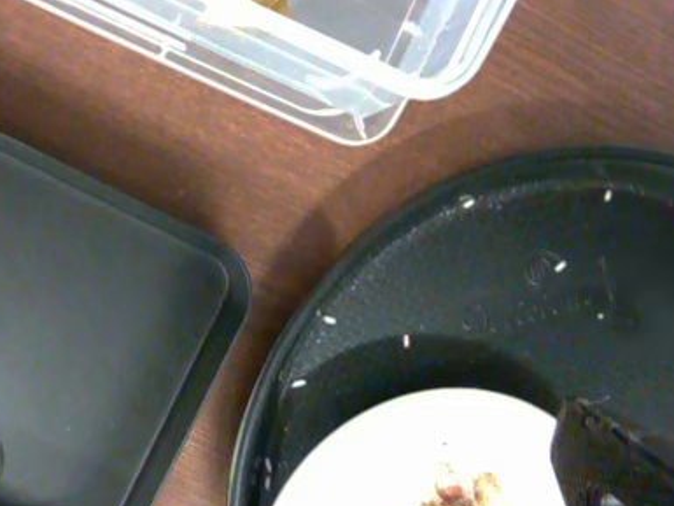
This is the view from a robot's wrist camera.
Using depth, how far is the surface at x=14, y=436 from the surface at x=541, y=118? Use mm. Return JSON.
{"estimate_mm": 311}
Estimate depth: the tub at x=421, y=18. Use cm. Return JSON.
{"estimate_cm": 29.1}
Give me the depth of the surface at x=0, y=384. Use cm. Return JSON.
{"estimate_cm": 25.9}
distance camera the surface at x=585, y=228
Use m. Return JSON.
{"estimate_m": 0.311}
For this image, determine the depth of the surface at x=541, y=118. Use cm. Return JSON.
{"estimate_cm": 31.0}
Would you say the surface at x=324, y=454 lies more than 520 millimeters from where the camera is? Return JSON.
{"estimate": false}
